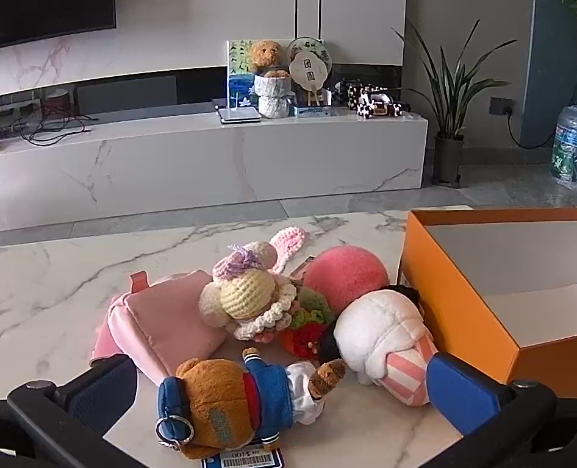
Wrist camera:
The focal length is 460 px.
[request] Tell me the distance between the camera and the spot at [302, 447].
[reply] Approximately 0.32 meters.
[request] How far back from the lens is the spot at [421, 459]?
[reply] Looks like 0.31 meters.
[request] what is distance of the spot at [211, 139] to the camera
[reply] The depth is 1.57 meters.
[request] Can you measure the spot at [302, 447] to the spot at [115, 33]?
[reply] 1.68 meters
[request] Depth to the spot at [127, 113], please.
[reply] Maybe 1.72 meters.
